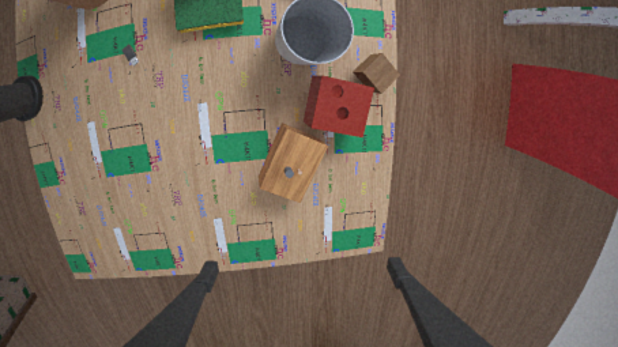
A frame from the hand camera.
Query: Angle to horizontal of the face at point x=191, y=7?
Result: 0°.
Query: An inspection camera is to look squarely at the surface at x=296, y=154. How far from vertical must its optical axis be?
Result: 0°.
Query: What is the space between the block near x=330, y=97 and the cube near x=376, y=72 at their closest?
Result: 8 mm.
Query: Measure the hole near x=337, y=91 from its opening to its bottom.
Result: 8 mm.
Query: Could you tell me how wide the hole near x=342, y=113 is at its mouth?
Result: 20 mm.
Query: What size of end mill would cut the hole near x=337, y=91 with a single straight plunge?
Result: 20 mm.
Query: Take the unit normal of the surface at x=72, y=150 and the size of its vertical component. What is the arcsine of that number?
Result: 90°.
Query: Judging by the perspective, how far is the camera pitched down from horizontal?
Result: 68°.
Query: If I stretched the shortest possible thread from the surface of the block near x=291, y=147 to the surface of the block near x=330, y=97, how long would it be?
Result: 16 mm.
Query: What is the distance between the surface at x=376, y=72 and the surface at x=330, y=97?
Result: 96 mm.
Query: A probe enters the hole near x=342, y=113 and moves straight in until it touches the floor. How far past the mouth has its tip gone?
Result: 12 mm.
